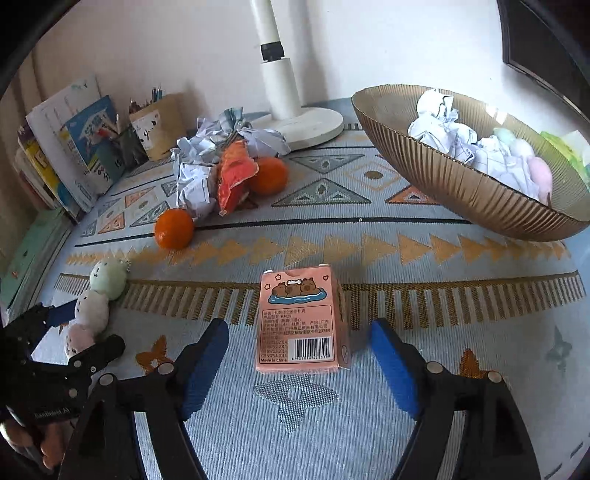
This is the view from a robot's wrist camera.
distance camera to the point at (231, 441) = 9cm
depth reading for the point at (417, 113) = 22cm
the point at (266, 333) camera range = 11cm
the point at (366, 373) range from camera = 10cm
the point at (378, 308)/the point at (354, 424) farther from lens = the point at (378, 308)
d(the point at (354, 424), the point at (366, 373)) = 3cm
